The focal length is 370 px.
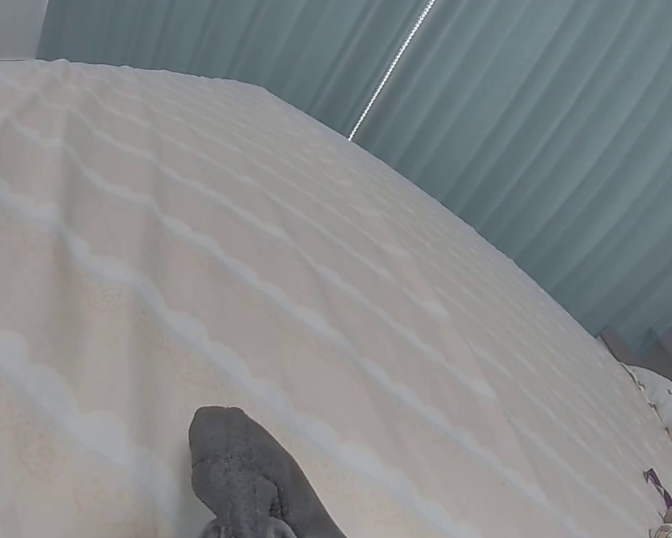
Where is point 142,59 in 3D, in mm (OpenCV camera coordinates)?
(-807, -984, 1427)

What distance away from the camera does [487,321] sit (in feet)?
1.591

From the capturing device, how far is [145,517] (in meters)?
0.095

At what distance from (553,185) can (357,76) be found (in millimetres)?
806

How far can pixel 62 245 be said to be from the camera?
6.55 inches

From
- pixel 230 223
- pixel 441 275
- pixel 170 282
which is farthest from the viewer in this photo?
pixel 441 275

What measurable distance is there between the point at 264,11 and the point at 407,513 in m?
1.612

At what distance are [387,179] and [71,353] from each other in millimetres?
828

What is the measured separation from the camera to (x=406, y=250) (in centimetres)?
49.7

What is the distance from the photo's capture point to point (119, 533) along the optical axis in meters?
0.086

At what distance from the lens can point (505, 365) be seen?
40.4 centimetres

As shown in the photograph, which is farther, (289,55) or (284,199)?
(289,55)

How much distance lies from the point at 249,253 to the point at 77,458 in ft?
0.623

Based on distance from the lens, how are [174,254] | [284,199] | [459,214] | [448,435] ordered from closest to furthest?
1. [174,254]
2. [448,435]
3. [284,199]
4. [459,214]

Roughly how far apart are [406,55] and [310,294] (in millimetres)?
1298

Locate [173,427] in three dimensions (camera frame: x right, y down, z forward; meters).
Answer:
(-0.064, 0.064, 0.129)

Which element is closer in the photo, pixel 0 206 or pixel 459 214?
pixel 0 206

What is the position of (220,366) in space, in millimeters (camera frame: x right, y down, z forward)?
(-56, 47, 170)

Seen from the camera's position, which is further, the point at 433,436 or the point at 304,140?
the point at 304,140

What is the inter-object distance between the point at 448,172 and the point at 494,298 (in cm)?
89.4

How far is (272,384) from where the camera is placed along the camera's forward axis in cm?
18.1

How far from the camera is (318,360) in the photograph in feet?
0.713

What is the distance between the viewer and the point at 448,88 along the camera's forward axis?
1.286m
